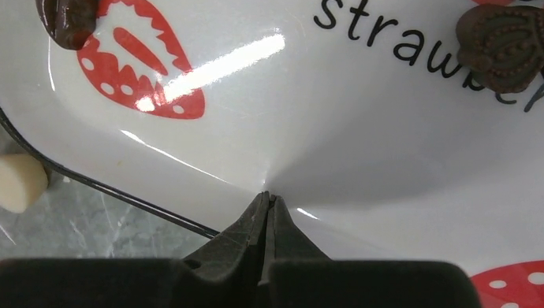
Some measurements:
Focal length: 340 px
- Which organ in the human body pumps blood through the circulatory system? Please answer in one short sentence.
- The heart pumps blood through the circulatory system.
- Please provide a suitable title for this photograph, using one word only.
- Strawberry
- From this vantage point, how far off is pixel x=378, y=135? Answer in a sentence.
- From the lens, pixel x=378, y=135 is about 132 millimeters away.
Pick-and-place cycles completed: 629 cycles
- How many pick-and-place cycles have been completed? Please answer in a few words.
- 629 cycles
- Tell me which of the white strawberry-print tray @ x=383, y=128 and pixel x=59, y=106 is more distant from the lens. Answer in a sentence.
- Given the white strawberry-print tray @ x=383, y=128 and pixel x=59, y=106, the farther one from the lens is pixel x=59, y=106.
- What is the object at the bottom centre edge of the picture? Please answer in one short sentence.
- It is a black gripper.
- Work out how far pixel x=137, y=17 is from the camera's viewpoint. Answer in a sentence.
- Pixel x=137, y=17 appears at a camera distance of 134 millimeters.
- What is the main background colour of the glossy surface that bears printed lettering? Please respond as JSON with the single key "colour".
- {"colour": "white"}
